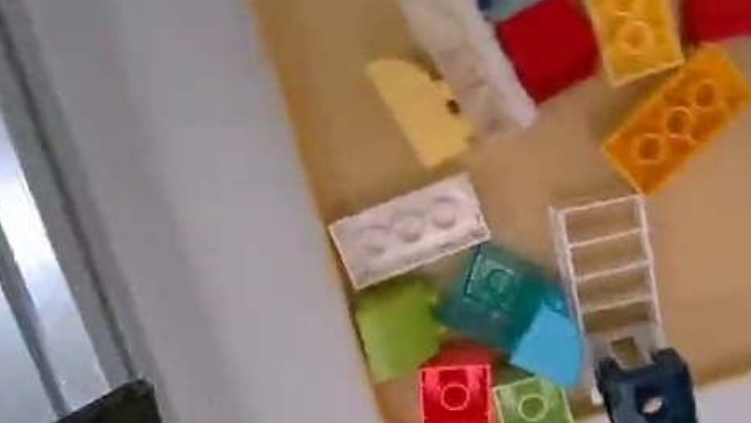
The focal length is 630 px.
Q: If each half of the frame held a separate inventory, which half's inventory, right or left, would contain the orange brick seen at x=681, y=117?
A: Right.
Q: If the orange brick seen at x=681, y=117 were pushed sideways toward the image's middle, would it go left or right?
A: Left.
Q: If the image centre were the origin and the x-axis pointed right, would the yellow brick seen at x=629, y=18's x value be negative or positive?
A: Positive.
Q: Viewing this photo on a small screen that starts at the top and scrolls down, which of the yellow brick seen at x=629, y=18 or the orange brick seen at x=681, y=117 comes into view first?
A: The yellow brick.
